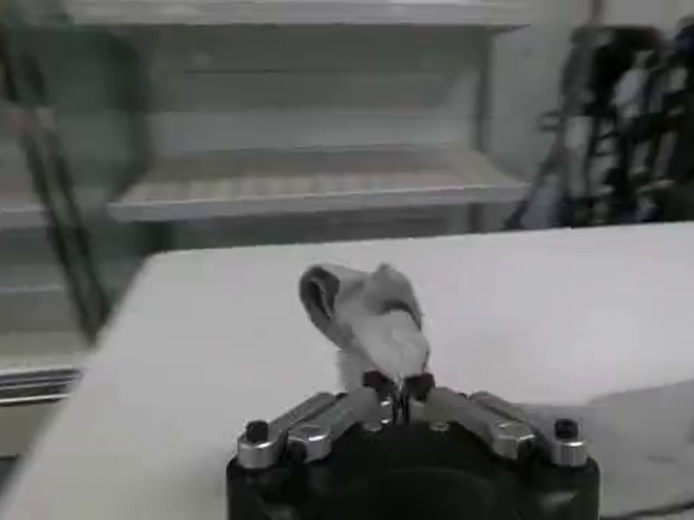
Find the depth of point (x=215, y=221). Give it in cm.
~136.1 centimeters
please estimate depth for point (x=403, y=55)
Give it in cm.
~125.1 centimeters
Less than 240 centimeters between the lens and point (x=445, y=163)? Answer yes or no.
yes
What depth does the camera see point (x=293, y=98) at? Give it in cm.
~127.0 centimeters
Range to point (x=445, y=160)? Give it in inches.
~48.9 inches
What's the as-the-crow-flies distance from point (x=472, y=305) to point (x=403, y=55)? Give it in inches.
~37.9 inches
